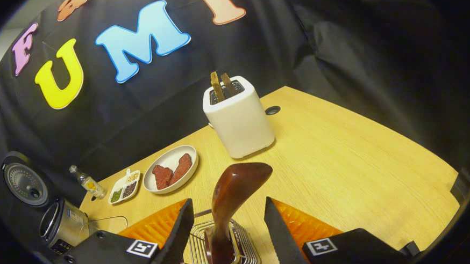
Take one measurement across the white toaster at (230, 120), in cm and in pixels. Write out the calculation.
Physical size ≈ 11.1 cm
Edges: (213, 128), (262, 106)
Size in pixels = √((262 - 213)² + (128 - 106)²) = 54 px
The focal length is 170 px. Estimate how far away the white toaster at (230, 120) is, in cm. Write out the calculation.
Distance = focal length × physical size / size in pixels = 170 × 11.1 / 54 = 34.9 cm
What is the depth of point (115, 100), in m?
0.587
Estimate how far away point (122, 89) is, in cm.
58.2
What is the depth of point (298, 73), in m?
0.691
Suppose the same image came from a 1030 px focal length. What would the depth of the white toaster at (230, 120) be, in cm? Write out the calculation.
Distance = focal length × physical size / size in pixels = 1030 × 11.1 / 54 = 211.7 cm
